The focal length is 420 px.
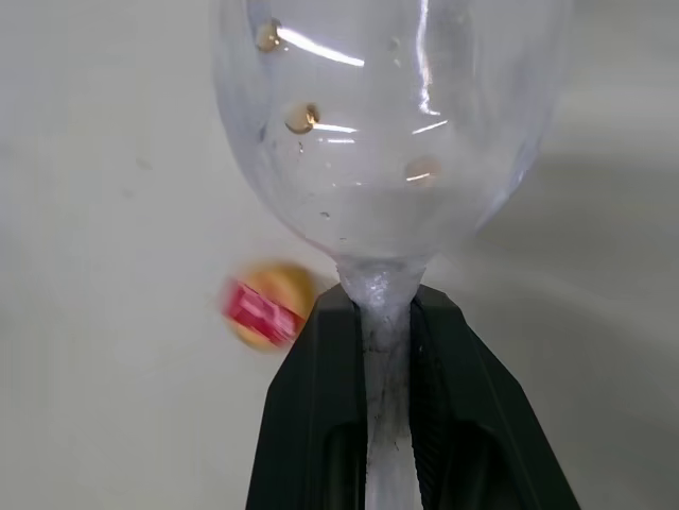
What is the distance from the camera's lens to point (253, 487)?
55 mm

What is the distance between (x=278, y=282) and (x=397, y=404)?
8.1 centimetres

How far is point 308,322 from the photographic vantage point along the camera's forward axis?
0.075 metres

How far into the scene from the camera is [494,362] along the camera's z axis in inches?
2.72

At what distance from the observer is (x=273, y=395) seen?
0.212 ft

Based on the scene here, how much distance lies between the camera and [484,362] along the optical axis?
0.069 metres

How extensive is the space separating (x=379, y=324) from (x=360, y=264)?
0.040 feet

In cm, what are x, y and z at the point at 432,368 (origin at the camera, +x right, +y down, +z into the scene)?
(1.6, 1.8, 6.8)

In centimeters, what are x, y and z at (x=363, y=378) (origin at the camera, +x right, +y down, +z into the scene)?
(0.5, 2.0, 6.6)

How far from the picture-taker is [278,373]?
6.7 centimetres

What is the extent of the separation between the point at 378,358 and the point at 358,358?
1.2 cm

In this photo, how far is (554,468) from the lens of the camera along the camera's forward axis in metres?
0.059

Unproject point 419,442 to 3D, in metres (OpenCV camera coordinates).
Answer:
(0.015, 0.033, 0.073)

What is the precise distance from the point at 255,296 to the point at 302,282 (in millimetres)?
19

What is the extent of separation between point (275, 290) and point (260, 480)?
99 mm

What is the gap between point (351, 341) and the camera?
7.0 cm

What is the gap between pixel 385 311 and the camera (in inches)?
3.10

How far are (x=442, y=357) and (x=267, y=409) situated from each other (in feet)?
0.095
